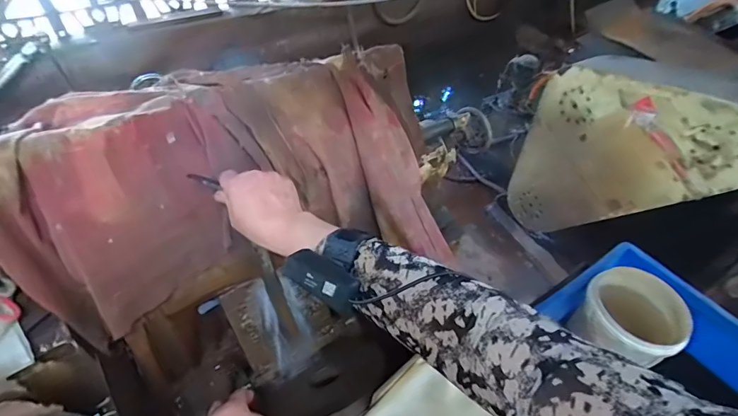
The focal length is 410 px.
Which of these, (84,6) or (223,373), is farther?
(84,6)

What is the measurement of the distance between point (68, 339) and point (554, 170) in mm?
1473

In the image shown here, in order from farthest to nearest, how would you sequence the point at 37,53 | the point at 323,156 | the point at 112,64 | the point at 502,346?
1. the point at 112,64
2. the point at 37,53
3. the point at 323,156
4. the point at 502,346

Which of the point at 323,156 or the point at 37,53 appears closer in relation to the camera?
the point at 323,156

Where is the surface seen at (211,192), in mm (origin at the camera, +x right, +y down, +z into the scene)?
(-203, -20, 527)

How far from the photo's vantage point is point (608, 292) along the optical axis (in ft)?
2.628

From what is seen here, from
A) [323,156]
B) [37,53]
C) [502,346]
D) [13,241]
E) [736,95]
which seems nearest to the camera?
[502,346]

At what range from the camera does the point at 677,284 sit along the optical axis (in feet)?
2.579

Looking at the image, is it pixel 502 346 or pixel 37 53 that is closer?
pixel 502 346

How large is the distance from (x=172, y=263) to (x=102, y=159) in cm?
14.7

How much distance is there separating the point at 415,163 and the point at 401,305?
377mm

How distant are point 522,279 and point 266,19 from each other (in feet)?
6.230

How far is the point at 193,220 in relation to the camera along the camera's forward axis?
20.62 inches

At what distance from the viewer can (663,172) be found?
1.186m

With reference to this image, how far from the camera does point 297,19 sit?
233.0 centimetres

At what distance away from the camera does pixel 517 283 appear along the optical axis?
1.748 meters

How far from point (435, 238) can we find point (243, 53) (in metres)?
2.139

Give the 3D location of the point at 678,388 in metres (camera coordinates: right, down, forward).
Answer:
(0.184, 0.107, 0.243)

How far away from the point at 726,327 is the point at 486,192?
1449mm

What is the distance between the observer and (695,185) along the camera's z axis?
115.0cm

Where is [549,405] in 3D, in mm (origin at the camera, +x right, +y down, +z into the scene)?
(112, 122, 253)

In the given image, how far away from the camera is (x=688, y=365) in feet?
2.649

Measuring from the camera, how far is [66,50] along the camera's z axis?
6.628 feet
